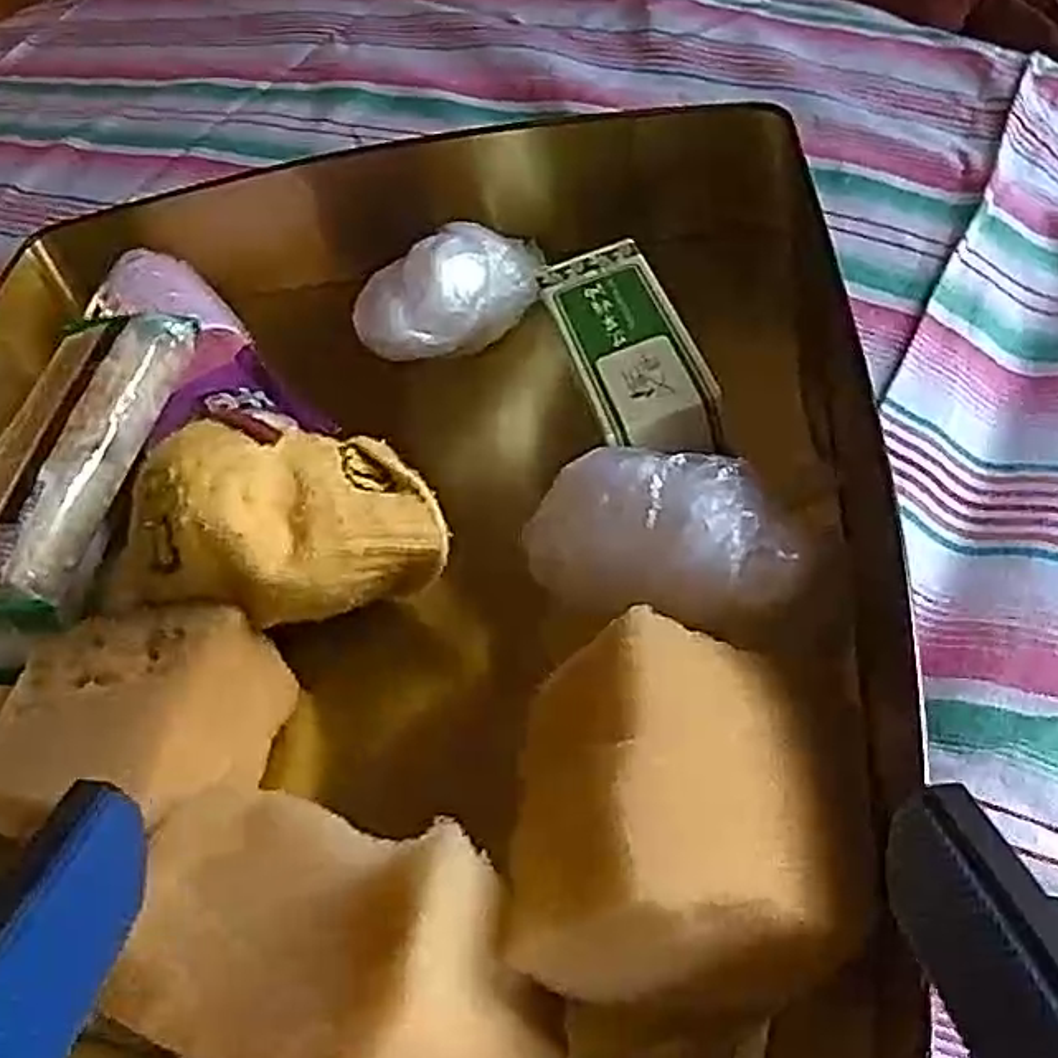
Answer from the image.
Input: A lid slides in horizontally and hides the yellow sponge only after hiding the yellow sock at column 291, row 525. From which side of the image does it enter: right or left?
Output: Left.
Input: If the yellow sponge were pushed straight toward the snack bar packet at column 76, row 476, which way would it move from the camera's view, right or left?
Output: Left.
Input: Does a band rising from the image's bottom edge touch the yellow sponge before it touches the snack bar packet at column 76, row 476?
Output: Yes.
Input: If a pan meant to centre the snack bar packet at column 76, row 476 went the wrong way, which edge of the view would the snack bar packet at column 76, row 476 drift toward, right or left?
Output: Left.
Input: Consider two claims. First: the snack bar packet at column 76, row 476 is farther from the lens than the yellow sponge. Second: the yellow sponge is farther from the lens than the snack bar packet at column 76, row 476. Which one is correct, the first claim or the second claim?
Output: The first claim.
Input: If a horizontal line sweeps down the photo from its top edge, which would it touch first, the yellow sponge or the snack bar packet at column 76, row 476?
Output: The snack bar packet.
